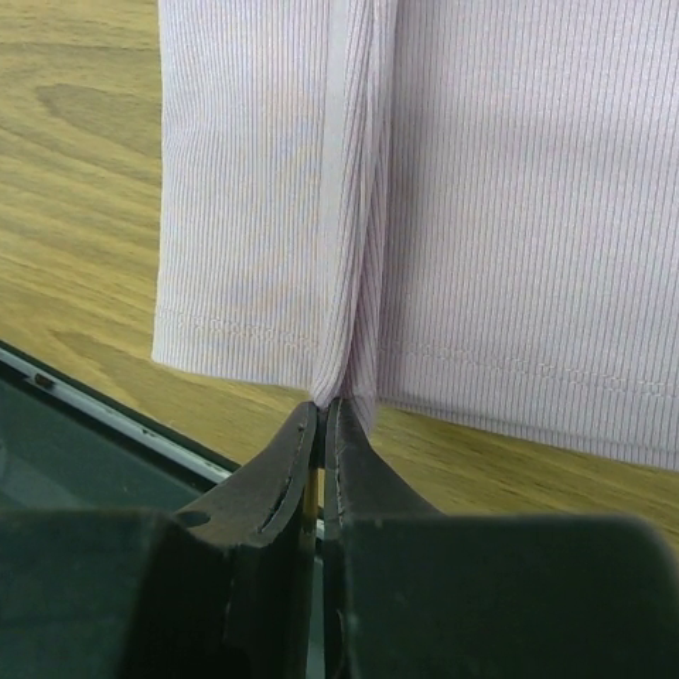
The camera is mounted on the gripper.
Distance from the claw tips to the cloth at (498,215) is estimated at 6.9 cm.
